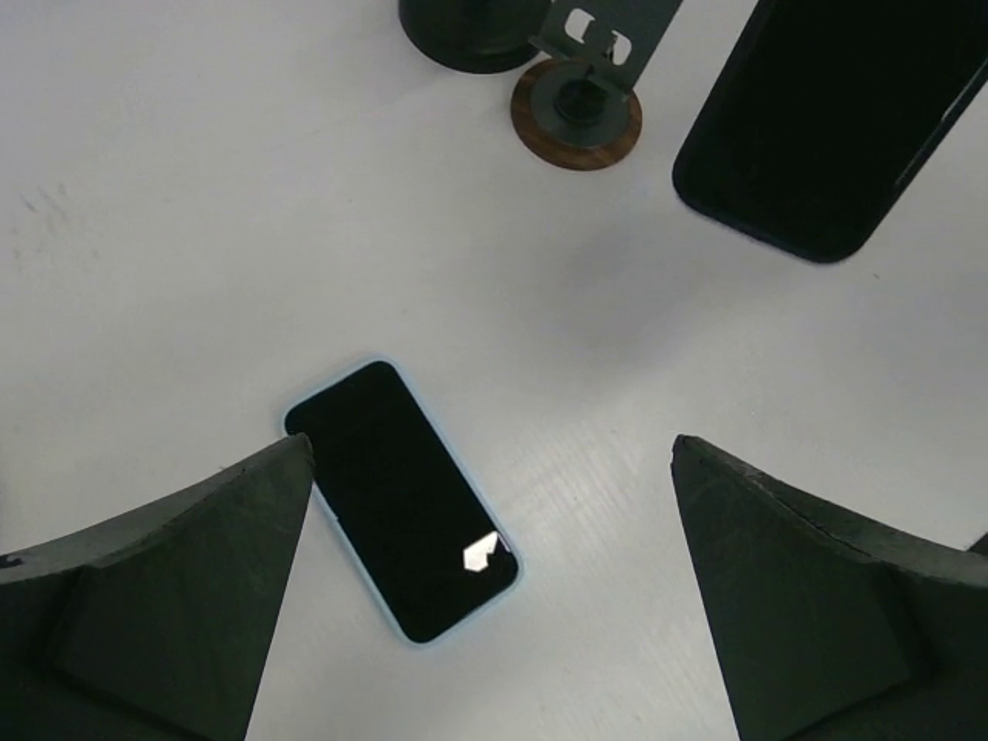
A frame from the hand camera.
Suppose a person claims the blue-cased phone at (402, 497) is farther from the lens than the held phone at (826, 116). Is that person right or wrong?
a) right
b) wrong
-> a) right
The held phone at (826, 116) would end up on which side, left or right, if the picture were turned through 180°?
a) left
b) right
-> a) left
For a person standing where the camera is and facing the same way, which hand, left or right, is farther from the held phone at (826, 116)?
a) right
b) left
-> b) left
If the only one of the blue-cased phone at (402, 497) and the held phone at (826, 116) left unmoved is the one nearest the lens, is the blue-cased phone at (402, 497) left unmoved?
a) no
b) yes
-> a) no
